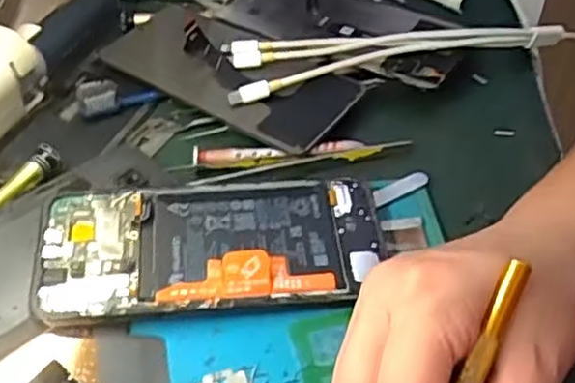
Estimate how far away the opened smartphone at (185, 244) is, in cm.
33.7
